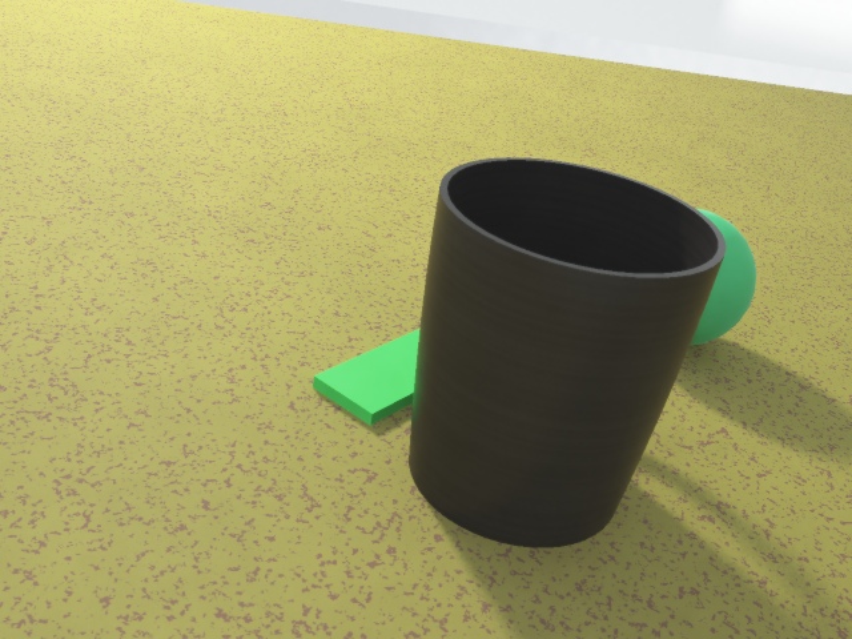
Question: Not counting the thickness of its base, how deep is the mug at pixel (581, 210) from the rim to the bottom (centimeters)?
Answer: 10

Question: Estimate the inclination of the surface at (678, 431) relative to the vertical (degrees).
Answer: 90

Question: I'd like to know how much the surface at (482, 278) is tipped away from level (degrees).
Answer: 89

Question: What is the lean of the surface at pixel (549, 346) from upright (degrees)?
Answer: 2

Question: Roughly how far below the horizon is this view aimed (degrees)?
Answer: 29

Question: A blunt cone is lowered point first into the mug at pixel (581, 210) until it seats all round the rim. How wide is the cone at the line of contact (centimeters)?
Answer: 9

